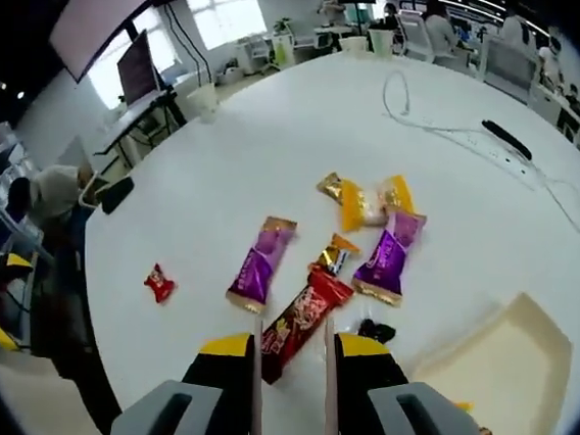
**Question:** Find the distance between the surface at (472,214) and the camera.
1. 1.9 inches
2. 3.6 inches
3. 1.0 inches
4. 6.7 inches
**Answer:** 4

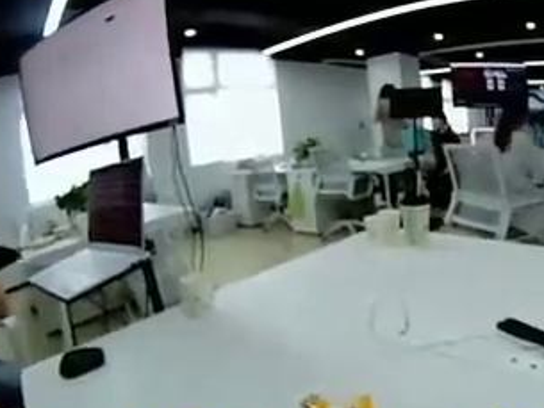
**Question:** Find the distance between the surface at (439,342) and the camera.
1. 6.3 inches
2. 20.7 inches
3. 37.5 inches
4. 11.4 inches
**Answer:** 2

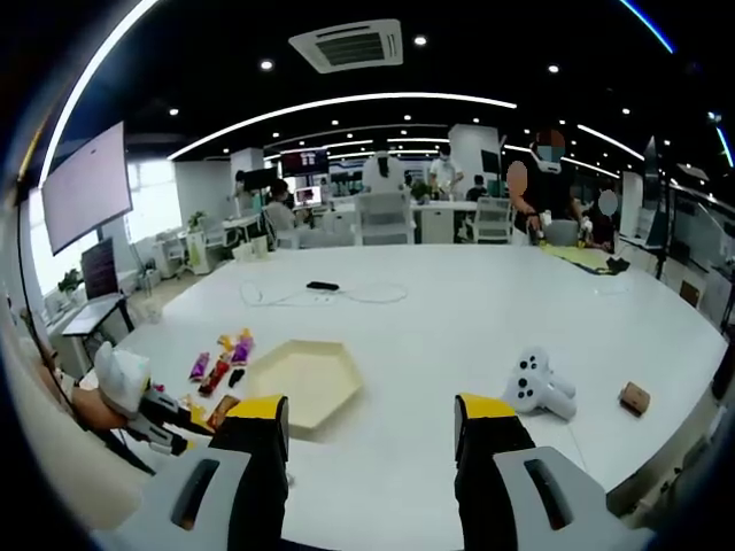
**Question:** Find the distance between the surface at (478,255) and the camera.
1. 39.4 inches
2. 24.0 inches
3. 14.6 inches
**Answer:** 1

